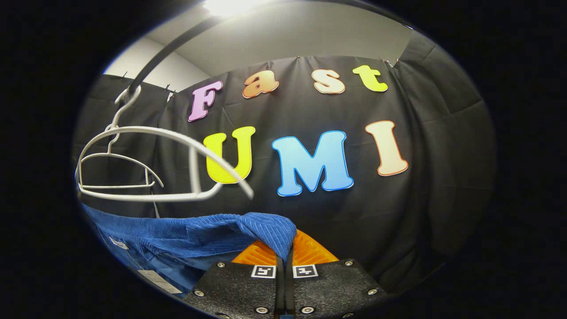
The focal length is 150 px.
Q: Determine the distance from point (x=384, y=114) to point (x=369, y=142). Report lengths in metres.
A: 0.218 metres.
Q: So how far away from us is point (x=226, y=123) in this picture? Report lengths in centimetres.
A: 70.3 centimetres.
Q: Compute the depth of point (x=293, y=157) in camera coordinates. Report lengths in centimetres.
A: 62.0 centimetres.
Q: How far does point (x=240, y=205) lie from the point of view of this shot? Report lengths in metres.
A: 0.620 metres.
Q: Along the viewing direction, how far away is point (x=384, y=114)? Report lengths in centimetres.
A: 56.1 centimetres.
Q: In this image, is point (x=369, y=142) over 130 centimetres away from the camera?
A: No.
